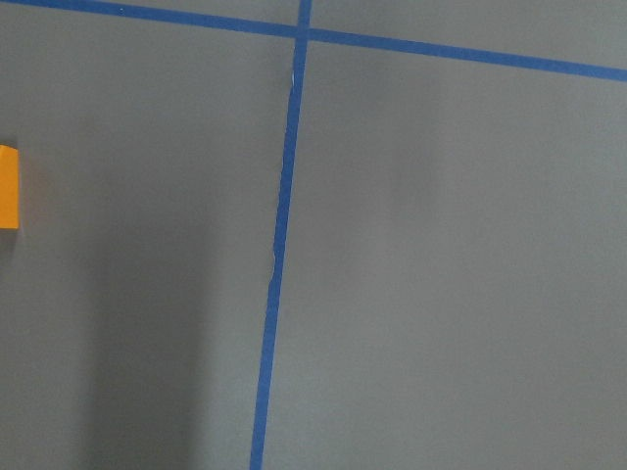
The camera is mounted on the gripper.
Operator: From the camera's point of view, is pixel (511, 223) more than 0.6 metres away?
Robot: No
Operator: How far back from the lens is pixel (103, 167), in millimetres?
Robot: 361 millimetres
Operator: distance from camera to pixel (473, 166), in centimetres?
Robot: 38.1 centimetres
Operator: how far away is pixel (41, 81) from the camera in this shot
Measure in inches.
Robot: 14.1 inches
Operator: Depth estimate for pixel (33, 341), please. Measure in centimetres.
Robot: 35.7 centimetres
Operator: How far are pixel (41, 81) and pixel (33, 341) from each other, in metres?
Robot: 0.206 metres
